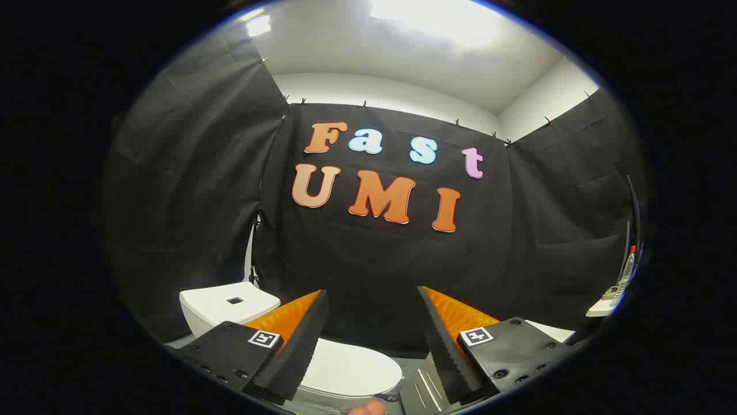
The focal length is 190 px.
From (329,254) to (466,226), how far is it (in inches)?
39.57

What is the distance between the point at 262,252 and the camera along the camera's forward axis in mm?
1304

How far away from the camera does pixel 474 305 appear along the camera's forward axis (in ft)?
3.60

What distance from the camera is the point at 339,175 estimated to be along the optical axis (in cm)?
131.7

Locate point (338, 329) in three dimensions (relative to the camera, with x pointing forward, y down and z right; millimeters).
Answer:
(1163, 1103, -281)

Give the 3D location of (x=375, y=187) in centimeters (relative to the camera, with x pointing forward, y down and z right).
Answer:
(128.1, -17.8, 0.9)

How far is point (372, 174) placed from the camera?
1295 millimetres

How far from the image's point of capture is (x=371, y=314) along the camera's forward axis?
1163 mm

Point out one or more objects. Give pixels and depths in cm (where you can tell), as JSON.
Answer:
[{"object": "red cap", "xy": [633, 249]}, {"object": "white cistern", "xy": [227, 305]}, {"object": "bright ceiling light", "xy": [437, 17]}, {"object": "black cloth wall", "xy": [380, 259], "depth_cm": 120.9}, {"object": "small white shelf", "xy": [601, 311]}, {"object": "toilet lid", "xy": [352, 369]}]

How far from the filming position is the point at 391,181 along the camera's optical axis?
1.28 meters

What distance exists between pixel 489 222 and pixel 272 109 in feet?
6.47

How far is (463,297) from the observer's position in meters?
1.11

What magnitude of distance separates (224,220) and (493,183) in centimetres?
208.3

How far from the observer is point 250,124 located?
3.149 ft

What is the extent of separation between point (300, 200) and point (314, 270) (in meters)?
0.60
